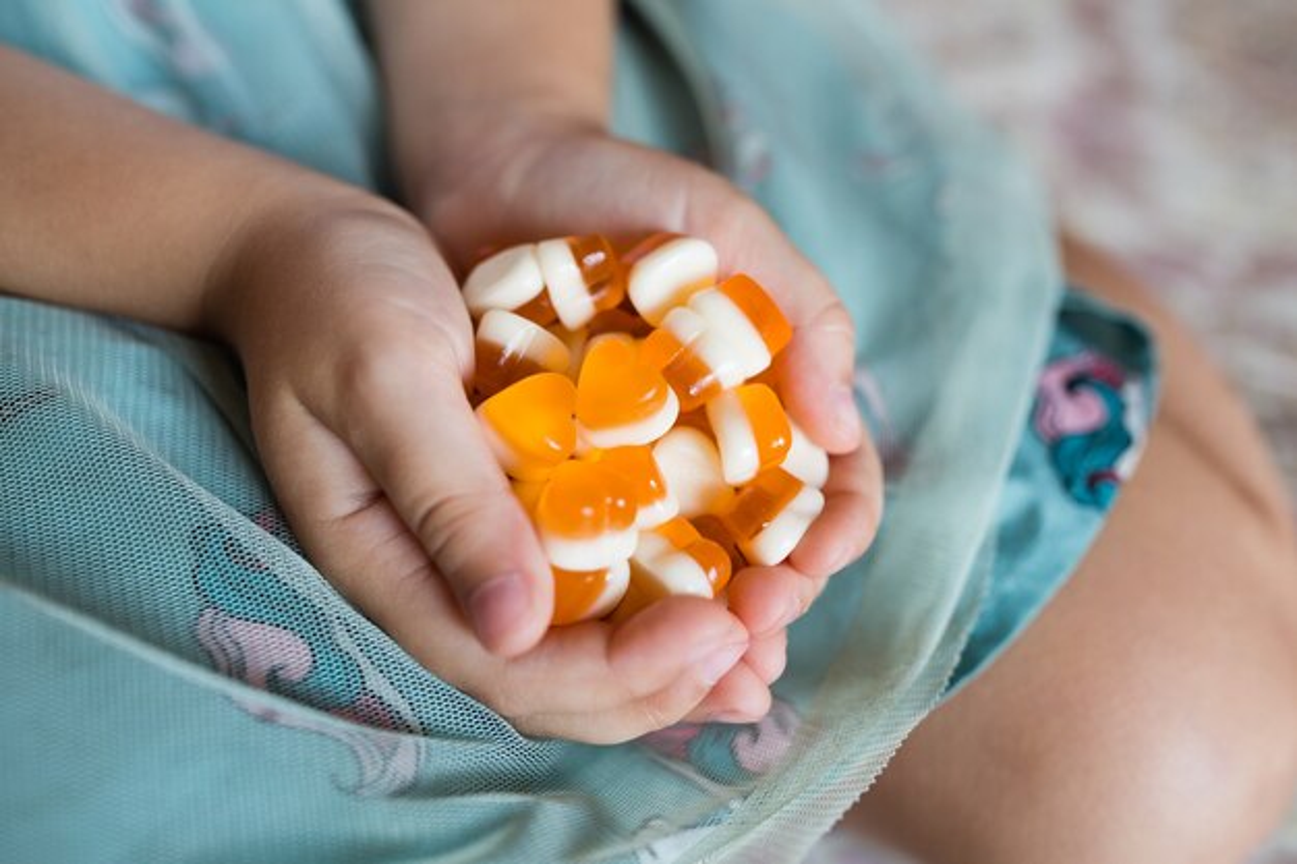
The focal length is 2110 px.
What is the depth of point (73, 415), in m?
0.371
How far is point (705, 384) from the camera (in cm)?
38.7
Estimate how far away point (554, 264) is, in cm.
39.4
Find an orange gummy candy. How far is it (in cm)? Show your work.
Position in the image: (622, 394)
Edge pixels: (595, 340), (645, 442)
Span in pixels = √((645 − 595)² + (442 − 340)²) = 114 px
Real span ≈ 2.0 cm
Depth = focal length × real span ÷ span in pixels = 2110 × 2.0 ÷ 114 = 37.0 cm
